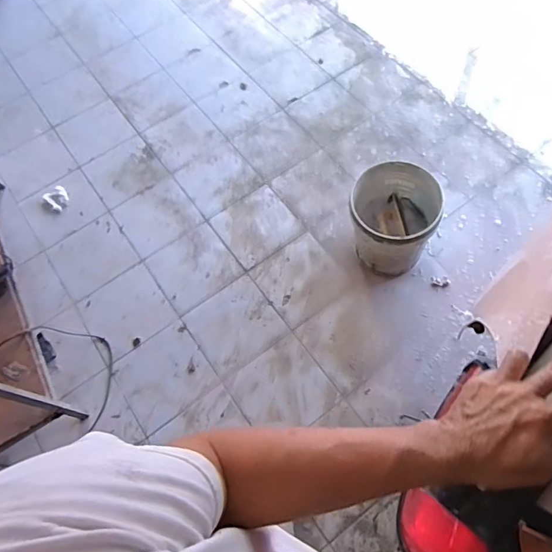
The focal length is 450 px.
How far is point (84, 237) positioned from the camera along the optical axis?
190.3cm

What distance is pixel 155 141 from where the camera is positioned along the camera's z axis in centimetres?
201.8

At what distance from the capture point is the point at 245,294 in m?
1.686

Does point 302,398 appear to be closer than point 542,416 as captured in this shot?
No

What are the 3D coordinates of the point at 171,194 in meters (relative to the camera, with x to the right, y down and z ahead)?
(-0.434, -0.342, 1.909)

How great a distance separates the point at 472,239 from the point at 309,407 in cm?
89.0

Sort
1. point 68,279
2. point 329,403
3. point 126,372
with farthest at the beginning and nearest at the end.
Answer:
point 68,279 → point 126,372 → point 329,403

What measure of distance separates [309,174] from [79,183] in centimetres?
101.0

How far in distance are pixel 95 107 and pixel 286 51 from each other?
957 millimetres

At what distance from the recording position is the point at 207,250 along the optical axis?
1781 mm

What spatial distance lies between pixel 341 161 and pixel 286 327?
2.510 feet

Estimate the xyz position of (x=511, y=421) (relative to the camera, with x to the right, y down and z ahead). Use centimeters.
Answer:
(21.2, 13.1, 38.5)

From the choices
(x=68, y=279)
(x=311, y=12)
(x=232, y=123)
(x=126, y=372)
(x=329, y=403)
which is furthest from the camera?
(x=311, y=12)

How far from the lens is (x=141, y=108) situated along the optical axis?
2154 mm

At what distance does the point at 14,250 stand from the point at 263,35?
1.508 m

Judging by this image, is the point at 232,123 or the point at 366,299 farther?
the point at 232,123

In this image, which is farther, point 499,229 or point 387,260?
point 499,229

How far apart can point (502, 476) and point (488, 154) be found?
172.8 cm

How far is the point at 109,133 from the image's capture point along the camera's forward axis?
2102mm

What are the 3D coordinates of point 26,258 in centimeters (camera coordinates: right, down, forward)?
(-97.0, -6.8, 182.7)

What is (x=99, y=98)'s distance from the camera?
2206mm

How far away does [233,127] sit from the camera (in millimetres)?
2027

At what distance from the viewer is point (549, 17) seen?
2.230m
